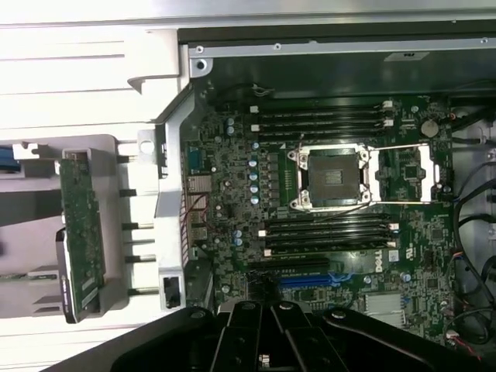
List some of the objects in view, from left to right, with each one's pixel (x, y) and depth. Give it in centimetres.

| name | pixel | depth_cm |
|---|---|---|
| green computer motherboard | [79, 244] | 29.5 |
| blue plastic part | [194, 156] | 33.6 |
| black cable | [223, 94] | 30.2 |
| green computer motherboard | [273, 188] | 34.2 |
| blue plastic part | [331, 279] | 34.6 |
| black cable | [457, 140] | 35.9 |
| black cable | [458, 124] | 35.8 |
| black cable | [484, 323] | 34.7 |
| black cable | [487, 186] | 31.0 |
| black cable | [487, 218] | 36.5 |
| black cable | [490, 263] | 34.3 |

